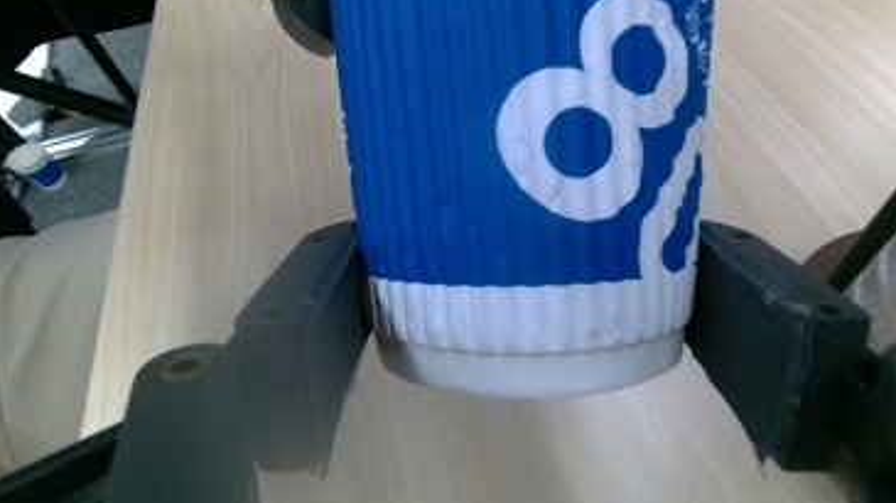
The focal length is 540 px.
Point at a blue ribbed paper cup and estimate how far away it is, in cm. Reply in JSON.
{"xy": [524, 35], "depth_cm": 6.4}
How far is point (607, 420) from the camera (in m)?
0.173
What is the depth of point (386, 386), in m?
0.187
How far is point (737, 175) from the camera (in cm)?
23.1
